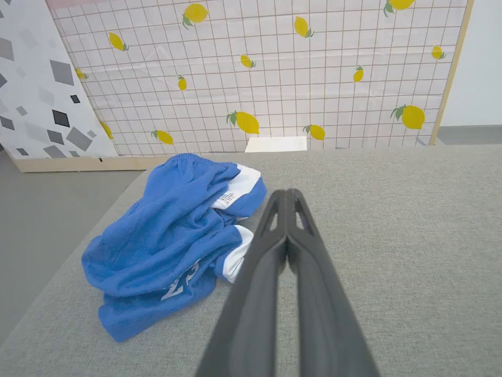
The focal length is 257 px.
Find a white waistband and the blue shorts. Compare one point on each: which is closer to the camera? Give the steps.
White waistband: pixel (245, 181), depth ~ 30.6 cm
Blue shorts: pixel (167, 235), depth ~ 23.6 cm
Depths: 23.6 < 30.6
Answer: blue shorts
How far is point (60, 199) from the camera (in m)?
1.02
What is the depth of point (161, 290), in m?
0.23
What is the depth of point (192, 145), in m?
1.02
